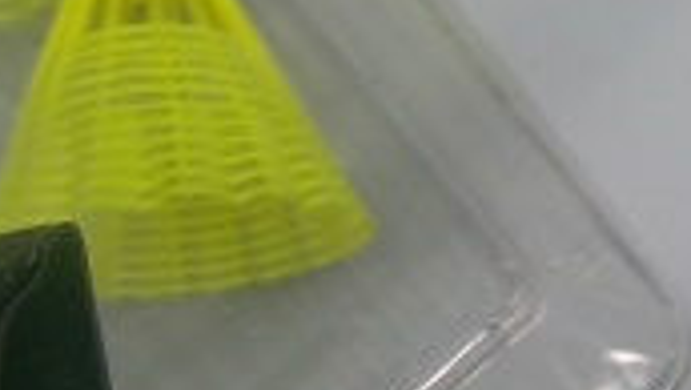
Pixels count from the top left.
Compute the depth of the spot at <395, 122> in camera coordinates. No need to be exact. Around 19 cm.
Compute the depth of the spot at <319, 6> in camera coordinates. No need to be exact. Around 19 cm.
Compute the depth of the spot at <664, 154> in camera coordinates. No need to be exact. Around 20 cm.
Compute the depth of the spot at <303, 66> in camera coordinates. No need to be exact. Around 19 cm.
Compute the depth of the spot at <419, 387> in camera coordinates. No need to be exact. Around 19 cm.
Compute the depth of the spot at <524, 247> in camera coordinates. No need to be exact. Around 20 cm.
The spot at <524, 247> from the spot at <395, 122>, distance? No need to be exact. About 4 cm, straight-line.
